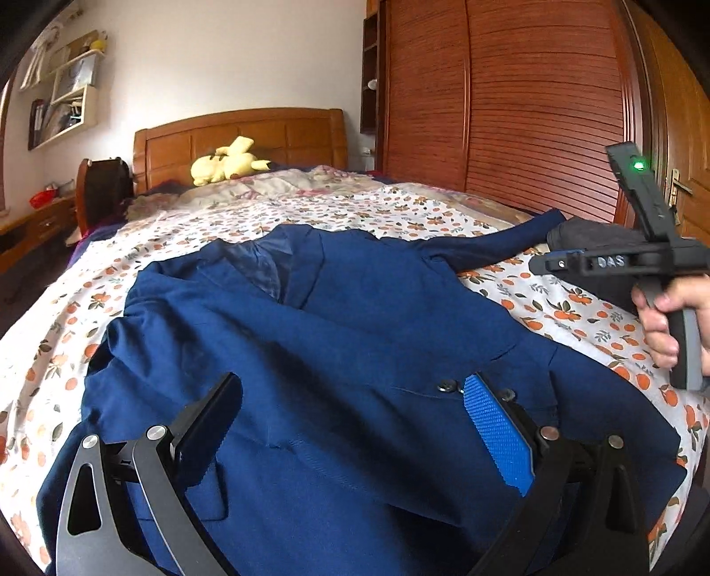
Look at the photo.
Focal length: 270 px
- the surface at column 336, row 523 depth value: 4 in
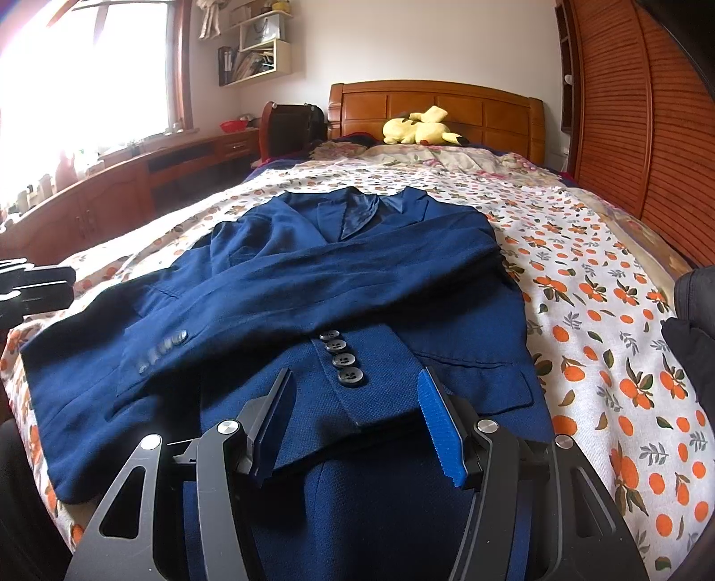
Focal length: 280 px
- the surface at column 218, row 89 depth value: 59 in
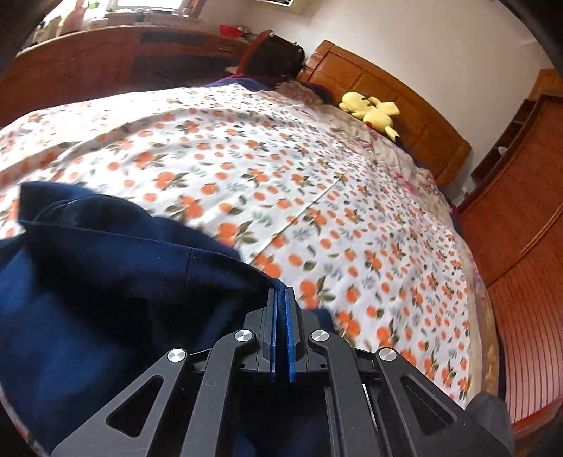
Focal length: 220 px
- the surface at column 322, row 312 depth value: 9 in
